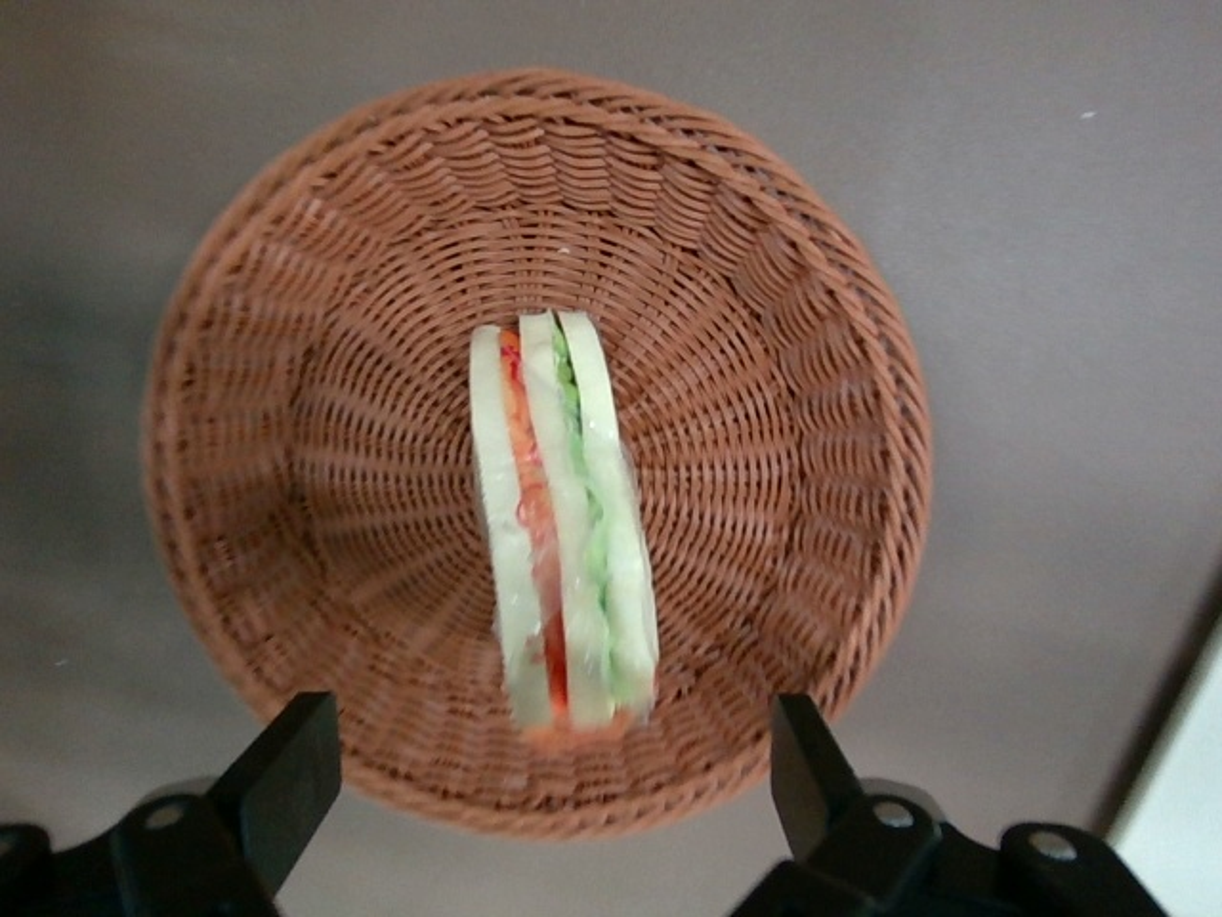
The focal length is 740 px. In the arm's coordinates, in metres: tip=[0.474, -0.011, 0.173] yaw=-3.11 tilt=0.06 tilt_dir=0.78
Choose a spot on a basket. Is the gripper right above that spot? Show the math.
Basket: at (287, 383)
Spot straight below the gripper: (584, 597)
Offset right in the image ≈ -0.131 m
Offset up in the image ≈ 0.058 m
Image right, in the arm's axes = (cos(yaw), sin(yaw)) = (cos(-3.11), sin(-3.11)) = (-1.000, -0.032)
Image up, in the arm's axes = (-sin(yaw), cos(yaw)) = (0.032, -1.000)
Move = offset right · image right + offset up · image up = -0.131 · (-1.000, -0.032) + 0.058 · (0.032, -1.000) = (0.133, -0.054) m
New position = tip + move = (0.474, -0.011) + (0.133, -0.054) = (0.607, -0.065) m
Length of the move = √(0.133² + (-0.054)²) = 0.144 m
Lined up (within 0.02 m)? 0.144 ≥ 0.02, so no
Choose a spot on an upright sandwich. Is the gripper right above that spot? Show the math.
Upright sandwich: at (564, 526)
Spot straight below the gripper: (584, 597)
Offset right in the image ≈ -0.007 m
Offset up in the image ≈ 0.018 m
Image right, in the arm's axes = (cos(yaw), sin(yaw)) = (cos(-3.11), sin(-3.11)) = (-1.000, -0.032)
Image up, in the arm's axes = (-sin(yaw), cos(yaw)) = (0.032, -1.000)
Move = offset right · image right + offset up · image up = -0.007 · (-1.000, -0.032) + 0.018 · (0.032, -1.000) = (0.008, -0.018) m
New position = tip + move = (0.474, -0.011) + (0.008, -0.018) = (0.482, -0.029) m
Length of the move = √(0.008² + (-0.018)²) = 0.01970 m
Lined up (within 0.02 m)? 0.01970 < 0.02, so yes
